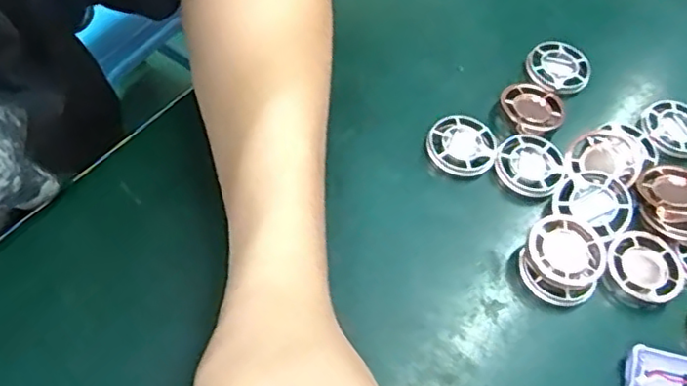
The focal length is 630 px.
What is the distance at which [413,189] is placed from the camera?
1.152 ft

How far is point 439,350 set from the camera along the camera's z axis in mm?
305

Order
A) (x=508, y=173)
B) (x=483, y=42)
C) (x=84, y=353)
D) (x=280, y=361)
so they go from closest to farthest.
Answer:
(x=280, y=361) < (x=84, y=353) < (x=508, y=173) < (x=483, y=42)

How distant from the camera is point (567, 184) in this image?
13.84 inches

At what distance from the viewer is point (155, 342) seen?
0.299 m

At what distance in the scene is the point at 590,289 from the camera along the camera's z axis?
1.055 ft

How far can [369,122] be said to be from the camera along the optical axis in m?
0.372

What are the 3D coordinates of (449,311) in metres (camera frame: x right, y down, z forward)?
(0.053, 0.059, 0.317)

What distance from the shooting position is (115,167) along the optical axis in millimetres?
338

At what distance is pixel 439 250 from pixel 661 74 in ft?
0.715

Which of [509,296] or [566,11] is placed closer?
[509,296]

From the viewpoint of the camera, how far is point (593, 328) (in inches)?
12.68

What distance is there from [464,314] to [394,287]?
0.038 m

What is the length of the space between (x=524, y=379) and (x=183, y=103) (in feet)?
0.749

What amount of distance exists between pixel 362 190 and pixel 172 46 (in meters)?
0.926

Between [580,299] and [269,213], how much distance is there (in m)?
0.166

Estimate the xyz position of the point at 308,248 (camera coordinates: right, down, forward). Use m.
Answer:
(-0.015, 0.023, 0.264)

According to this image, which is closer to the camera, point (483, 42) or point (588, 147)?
point (588, 147)

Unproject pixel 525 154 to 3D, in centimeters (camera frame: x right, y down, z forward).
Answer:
(10.5, -2.2, 36.7)

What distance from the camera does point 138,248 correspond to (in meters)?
0.322

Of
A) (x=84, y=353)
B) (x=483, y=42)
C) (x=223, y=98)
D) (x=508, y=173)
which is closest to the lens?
(x=84, y=353)

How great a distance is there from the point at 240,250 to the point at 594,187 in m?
0.199

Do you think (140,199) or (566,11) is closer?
(140,199)
